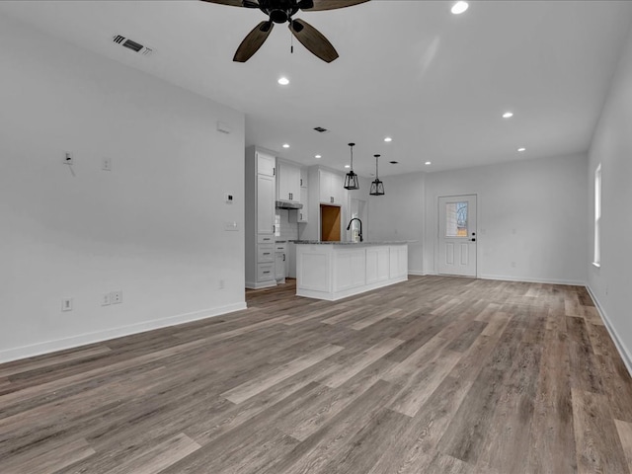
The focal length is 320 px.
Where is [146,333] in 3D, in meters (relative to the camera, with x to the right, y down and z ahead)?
(-1.83, 1.04, 3.41)

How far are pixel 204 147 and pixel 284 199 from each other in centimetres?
329

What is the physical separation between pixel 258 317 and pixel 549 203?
6.78 metres

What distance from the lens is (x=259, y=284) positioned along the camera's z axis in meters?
6.45

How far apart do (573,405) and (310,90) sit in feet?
12.5

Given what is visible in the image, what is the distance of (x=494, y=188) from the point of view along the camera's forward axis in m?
7.61

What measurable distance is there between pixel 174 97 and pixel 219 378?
3.23 m

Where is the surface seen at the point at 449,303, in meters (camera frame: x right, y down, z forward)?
(2.07, 1.03, 4.89)

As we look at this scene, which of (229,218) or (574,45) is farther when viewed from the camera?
(229,218)

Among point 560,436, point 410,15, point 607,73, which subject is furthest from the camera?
point 607,73

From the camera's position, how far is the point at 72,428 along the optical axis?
173 centimetres

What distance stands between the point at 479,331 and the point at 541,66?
2.88 metres

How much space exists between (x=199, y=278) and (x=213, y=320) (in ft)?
1.81

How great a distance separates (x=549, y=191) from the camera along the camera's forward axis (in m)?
6.94

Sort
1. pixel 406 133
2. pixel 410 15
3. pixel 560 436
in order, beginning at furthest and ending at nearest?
pixel 406 133 → pixel 410 15 → pixel 560 436

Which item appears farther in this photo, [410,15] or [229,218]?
[229,218]

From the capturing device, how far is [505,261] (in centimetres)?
750

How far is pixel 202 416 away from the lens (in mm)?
1832

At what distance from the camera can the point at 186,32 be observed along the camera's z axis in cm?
280

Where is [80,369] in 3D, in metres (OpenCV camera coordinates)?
(-1.86, 1.05, 2.50)

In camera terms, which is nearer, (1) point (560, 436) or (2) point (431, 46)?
(1) point (560, 436)

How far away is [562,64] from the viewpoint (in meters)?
3.27

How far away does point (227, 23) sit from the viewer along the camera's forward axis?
268 cm
